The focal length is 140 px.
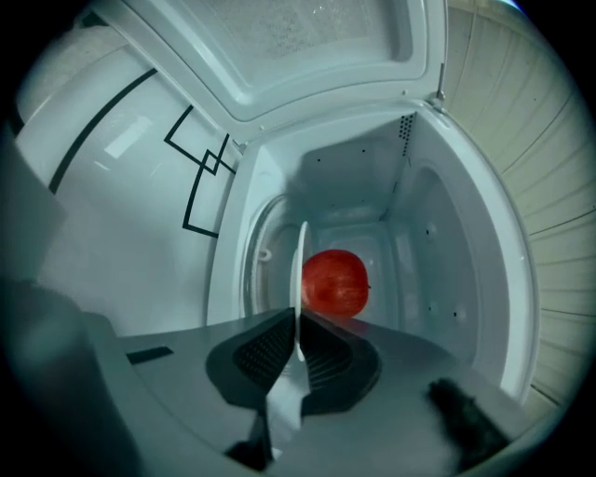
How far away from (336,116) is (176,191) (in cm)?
17.0

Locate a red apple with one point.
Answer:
[336, 283]

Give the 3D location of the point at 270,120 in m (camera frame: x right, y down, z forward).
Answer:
(-0.032, -0.127, 0.124)

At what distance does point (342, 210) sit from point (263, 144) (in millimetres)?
209

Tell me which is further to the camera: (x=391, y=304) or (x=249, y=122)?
(x=391, y=304)

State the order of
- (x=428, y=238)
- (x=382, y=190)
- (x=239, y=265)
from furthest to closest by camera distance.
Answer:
(x=382, y=190) > (x=428, y=238) > (x=239, y=265)

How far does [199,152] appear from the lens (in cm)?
11.8

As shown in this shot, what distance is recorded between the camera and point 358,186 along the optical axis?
224mm

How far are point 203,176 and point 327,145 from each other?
14.4 centimetres

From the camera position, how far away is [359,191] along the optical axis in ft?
0.77

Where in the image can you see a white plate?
[301,265]

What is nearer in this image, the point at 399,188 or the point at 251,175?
the point at 251,175

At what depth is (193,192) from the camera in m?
0.12

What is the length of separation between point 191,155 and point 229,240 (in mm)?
100

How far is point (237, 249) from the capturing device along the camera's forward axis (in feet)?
0.36

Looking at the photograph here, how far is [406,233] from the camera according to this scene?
23.2cm

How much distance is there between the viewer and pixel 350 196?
253mm

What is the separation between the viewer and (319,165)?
18.1 centimetres

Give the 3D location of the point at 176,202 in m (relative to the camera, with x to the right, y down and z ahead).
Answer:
(-0.110, -0.031, 0.099)
